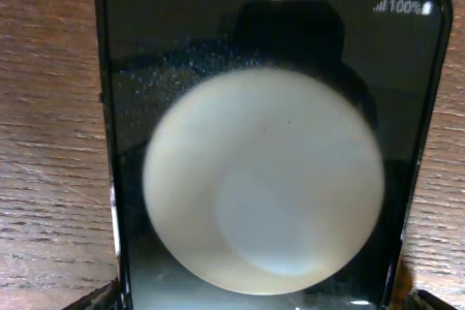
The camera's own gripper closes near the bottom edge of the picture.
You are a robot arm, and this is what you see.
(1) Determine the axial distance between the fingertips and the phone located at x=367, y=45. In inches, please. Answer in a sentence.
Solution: The axial distance from the jaws to the phone is 0.3 inches.
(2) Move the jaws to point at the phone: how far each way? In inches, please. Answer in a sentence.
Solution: The in-plane displacement between the gripper axis and the phone amounts to 0.8 inches right and 2.7 inches up.
